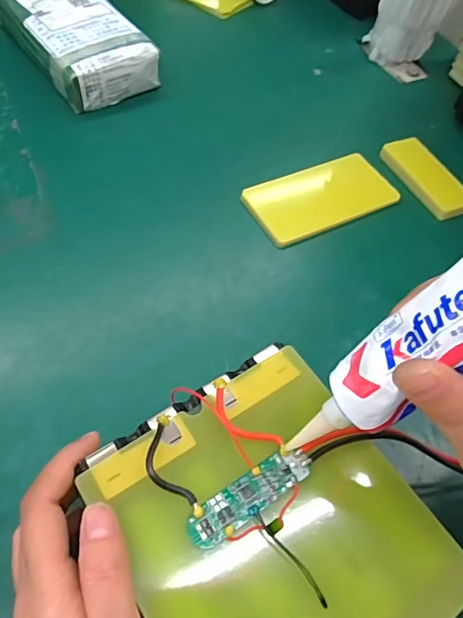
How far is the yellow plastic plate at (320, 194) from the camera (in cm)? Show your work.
Opposite edges: (257, 220), (382, 175)
Actual size ≈ 12.4 cm
Size in pixels = √((382 − 257)² + (220 − 175)²) = 133 px
Focal length ≈ 490 px
Distance = focal length × actual size ÷ size in pixels = 490 × 12.4 ÷ 133 = 45.7 cm
